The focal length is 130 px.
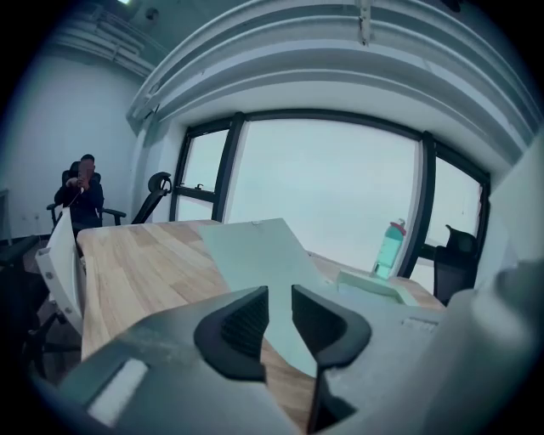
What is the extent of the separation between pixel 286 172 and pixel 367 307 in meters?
0.982

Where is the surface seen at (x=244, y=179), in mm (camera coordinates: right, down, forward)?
(-291, -388, 1150)

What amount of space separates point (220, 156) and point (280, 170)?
701 mm

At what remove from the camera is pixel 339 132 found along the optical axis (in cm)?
81.8

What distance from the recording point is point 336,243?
34.88 inches

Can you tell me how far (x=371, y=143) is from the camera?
73.5 centimetres

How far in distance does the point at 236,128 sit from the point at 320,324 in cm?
143.2

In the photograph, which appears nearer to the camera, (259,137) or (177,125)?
(259,137)

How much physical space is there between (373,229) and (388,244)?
474 mm

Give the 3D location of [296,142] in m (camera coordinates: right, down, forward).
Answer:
(0.171, -0.650, 0.950)

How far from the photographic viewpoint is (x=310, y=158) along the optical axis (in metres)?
0.918

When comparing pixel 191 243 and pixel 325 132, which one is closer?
pixel 191 243

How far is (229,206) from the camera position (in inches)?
48.00

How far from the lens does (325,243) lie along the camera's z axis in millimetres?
916

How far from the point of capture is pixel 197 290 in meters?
0.233

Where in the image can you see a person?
(82, 183)

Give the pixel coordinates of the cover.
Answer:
[255, 256]

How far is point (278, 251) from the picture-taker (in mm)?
328

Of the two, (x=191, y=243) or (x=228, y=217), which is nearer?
(x=191, y=243)
